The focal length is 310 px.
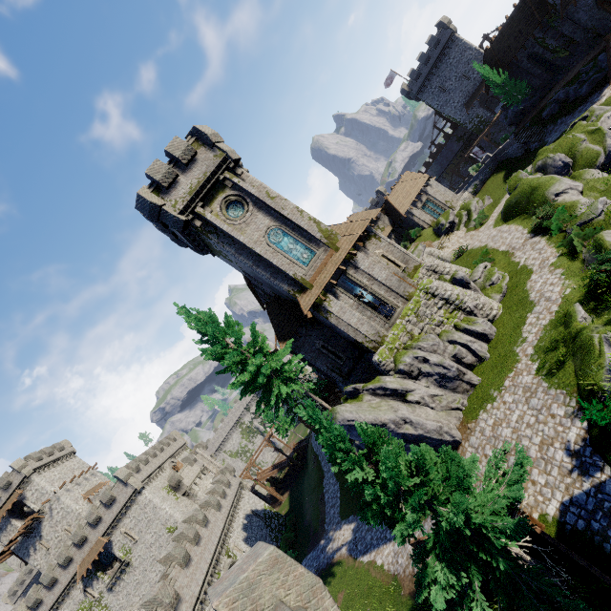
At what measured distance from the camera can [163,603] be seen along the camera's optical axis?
71.6ft

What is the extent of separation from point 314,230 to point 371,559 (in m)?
24.1

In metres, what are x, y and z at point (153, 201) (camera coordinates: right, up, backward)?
(-10.44, 7.10, -20.95)

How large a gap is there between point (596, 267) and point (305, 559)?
3503 cm

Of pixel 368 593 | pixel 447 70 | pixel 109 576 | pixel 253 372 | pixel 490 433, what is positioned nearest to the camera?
pixel 490 433

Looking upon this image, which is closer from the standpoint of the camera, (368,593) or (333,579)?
(368,593)

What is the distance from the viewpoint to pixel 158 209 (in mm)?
21281

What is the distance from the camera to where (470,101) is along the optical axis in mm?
54969

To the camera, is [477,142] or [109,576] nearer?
[109,576]

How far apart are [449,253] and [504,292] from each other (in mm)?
12186

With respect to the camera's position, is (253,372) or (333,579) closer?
(253,372)

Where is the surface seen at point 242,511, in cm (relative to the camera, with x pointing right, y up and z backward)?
(-827, -2681, -3981)

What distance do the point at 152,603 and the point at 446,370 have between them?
2624cm

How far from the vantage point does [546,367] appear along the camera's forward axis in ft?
47.2

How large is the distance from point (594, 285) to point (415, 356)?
9521mm

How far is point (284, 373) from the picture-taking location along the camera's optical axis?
63.6 feet

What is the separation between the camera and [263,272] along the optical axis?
864 inches

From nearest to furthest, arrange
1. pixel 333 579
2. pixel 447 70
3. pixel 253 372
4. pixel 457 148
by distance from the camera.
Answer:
pixel 253 372 < pixel 333 579 < pixel 447 70 < pixel 457 148

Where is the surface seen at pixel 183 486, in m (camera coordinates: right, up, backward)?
(-19.11, -28.41, -47.97)

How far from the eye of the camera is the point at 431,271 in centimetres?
2497

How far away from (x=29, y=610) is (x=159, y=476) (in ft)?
67.4

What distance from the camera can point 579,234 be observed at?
17688 mm

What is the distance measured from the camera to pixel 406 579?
57.9 feet
